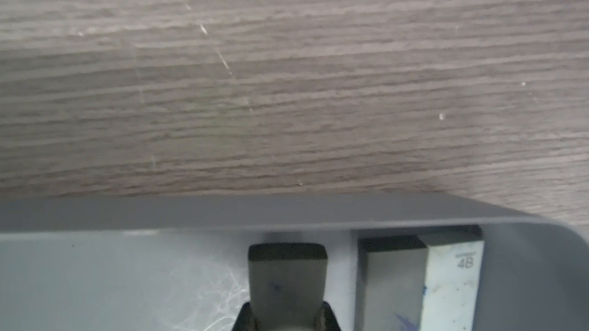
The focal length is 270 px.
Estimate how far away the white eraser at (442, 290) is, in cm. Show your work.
Actual size: about 2.3 cm
Edge pixels: (423, 290), (477, 290)
Apparent size = 477 - 423 = 54 px
Distance from the camera = focal length * actual size / apparent size = 270 * 2.3 / 54 = 11.5 cm
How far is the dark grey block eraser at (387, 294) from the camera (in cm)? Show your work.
Actual size: about 2.6 cm
Edge pixels: (356, 293), (421, 296)
Apparent size = sqrt((421 - 356)^2 + (296 - 293)^2) = 65 px
Distance from the camera = focal length * actual size / apparent size = 270 * 2.6 / 65 = 10.8 cm
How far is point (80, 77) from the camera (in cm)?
9.0
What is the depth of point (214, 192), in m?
0.103
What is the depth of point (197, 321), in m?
0.113
